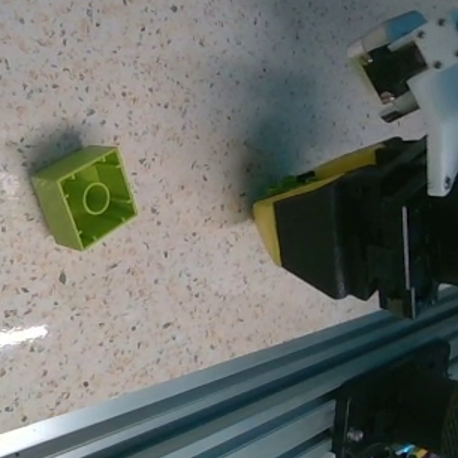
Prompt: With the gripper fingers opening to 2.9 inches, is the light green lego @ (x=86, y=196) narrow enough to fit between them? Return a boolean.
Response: True

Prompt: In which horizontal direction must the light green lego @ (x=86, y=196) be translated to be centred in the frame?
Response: Right.

